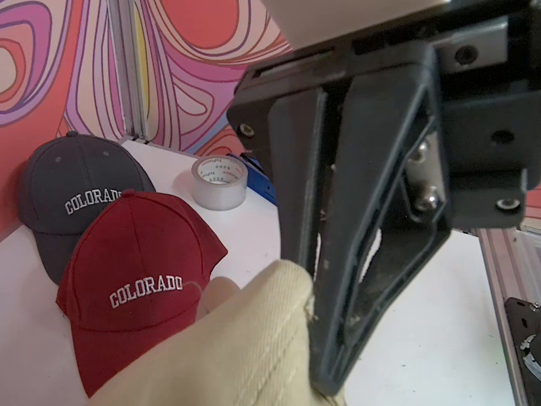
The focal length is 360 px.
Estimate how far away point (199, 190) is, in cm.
61.4
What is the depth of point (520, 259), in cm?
60.9
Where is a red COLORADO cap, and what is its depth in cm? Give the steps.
Position in the image: (148, 253)
Edge pixels: (70, 320), (205, 223)
Span in pixels = sqrt((205 - 70)^2 + (320 - 223)^2) = 166 px
Actual span: about 19.1 cm
Depth = focal length * actual span / span in pixels = 360 * 19.1 / 166 = 41.4 cm
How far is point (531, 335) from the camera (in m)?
0.48
